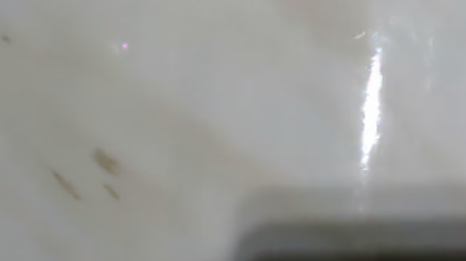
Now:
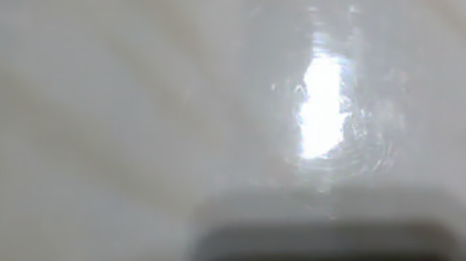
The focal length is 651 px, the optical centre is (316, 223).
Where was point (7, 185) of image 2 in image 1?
[202, 235]
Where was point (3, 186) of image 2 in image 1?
[198, 236]
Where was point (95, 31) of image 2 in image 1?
[284, 77]
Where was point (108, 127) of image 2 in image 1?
[298, 172]
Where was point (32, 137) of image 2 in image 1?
[224, 187]
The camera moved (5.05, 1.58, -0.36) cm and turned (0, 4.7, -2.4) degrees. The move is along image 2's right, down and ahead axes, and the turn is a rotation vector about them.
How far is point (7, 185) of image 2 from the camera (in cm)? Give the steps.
Match in image 1: (202, 235)
Lens distortion: small
Without the rotation = (202, 235) rotated by (0, -4.7, 2.4) degrees = (146, 229)
Disparity in x = 146 - 7 = 139 px
Pixels from centre = 146 - 316 = -170 px
Depth = (focal length * move right - pixels from centre * move ahead) / disparity = (651 * 5.05 - (-170) * (-0.36)) / 139 = (3287.55 - 61.2) / 139 = 3226.35 / 139 = 23.2 cm
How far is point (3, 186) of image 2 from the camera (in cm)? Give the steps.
Match in image 1: (198, 236)
Lens distortion: small
Without the rotation = (198, 236) rotated by (0, -4.7, 2.4) degrees = (141, 230)
Disparity in x = 141 - 3 = 138 px
Pixels from centre = 141 - 316 = -175 px
Depth = (focal length * move right - pixels from centre * move ahead) / disparity = (651 * 5.05 - (-175) * (-0.36)) / 138 = (3287.55 - 63) / 138 = 3224.55 / 138 = 23.4 cm
